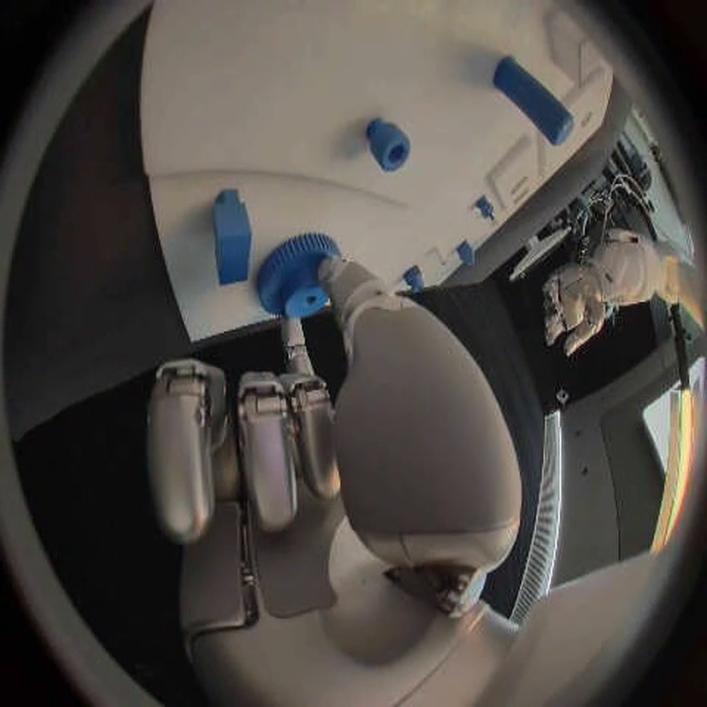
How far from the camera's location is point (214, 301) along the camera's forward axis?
10.7 cm

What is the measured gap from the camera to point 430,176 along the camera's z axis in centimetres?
9.5

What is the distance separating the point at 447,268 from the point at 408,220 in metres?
0.190

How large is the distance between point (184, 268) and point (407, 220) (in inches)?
5.98

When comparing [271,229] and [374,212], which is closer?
[271,229]

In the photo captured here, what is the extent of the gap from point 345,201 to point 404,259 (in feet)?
0.377

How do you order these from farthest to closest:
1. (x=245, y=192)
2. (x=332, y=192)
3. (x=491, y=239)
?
(x=491, y=239), (x=332, y=192), (x=245, y=192)

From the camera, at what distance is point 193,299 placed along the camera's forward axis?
9.5 centimetres

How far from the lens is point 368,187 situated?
83mm

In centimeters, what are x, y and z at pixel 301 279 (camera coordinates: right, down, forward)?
(-2.8, -3.5, 11.2)

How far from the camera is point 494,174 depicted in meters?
0.117

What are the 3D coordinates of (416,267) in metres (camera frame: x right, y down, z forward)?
(0.080, -0.081, 0.220)

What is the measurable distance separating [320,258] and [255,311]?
0.065m

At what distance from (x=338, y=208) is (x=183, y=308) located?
0.104 meters

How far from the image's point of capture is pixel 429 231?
0.169 m

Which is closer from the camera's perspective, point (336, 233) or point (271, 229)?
point (271, 229)

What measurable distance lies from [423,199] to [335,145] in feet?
0.268

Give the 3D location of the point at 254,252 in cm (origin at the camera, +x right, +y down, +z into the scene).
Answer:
(-5.2, -4.4, 9.6)

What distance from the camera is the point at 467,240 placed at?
232 mm

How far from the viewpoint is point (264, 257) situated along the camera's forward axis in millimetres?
103

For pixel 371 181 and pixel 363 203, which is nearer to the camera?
pixel 371 181

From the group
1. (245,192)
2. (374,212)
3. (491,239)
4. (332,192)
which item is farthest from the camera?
(491,239)

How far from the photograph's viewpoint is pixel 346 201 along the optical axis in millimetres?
99
